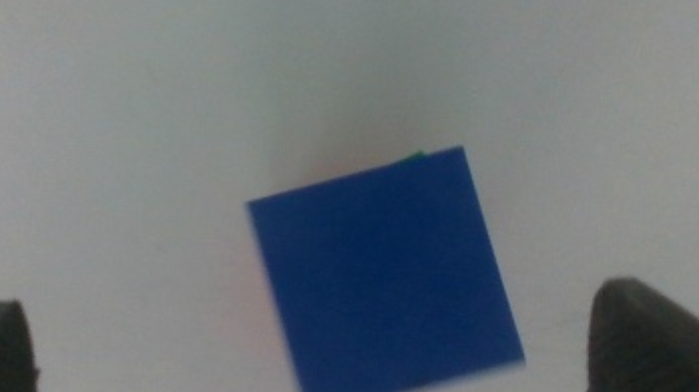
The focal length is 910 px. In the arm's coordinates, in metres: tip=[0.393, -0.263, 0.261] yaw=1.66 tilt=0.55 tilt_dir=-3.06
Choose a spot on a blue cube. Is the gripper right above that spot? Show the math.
Blue cube: at (382, 278)
Where the gripper would land: (317, 321)
Error right in the image ≈ 0.016 m
Error up in the image ≈ 0.009 m
Image right, in the arm's axes = (cos(yaw), sin(yaw)) = (cos(1.66), sin(1.66)) = (-0.089, 0.996)
Image up, in the arm's axes = (-sin(yaw), cos(yaw)) = (-0.996, -0.089)
Move = error right * image right + error up * image up = 0.016 * (-0.089, 0.996) + 0.009 * (-0.996, -0.089) = (-0.010, 0.015) m
New position = tip + move = (0.393, -0.263) + (-0.010, 0.015) = (0.383, -0.248) m
Distance to move = sqrt((-0.010)^2 + 0.015^2) = 0.018 m
Lined up (within 0.02 m)? 0.018 < 0.02, so yes
